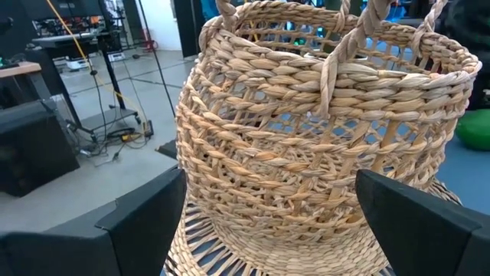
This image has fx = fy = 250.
From the jaws, how far left or right is the basket at <295, 118>?
Answer:
right by 2.5 centimetres
How far is it, along the gripper's heading, from the fingertips to the basket at <295, 118>?
Answer:
8.0 centimetres
